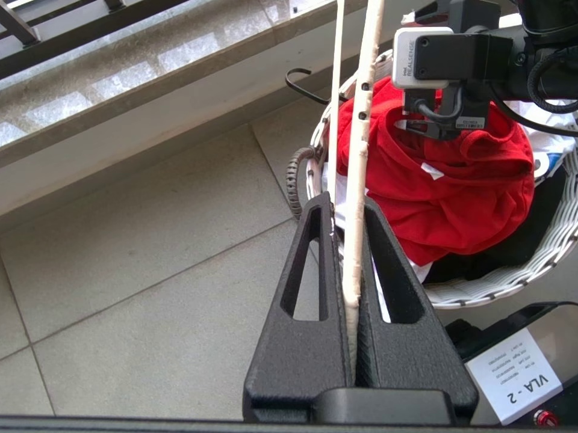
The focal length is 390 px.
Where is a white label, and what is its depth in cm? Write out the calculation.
Position in the image: (515, 373)
Edge pixels: (495, 345), (534, 408)
Size in pixels = sqrt((534 - 495)**2 + (408 - 345)**2) = 74 px
Real size ~ 9.7 cm
Depth = focal length * real size / size in pixels = 390 * 9.7 / 74 = 51.1 cm
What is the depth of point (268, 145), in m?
0.887
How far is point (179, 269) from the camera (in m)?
0.840
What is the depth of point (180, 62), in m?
0.616
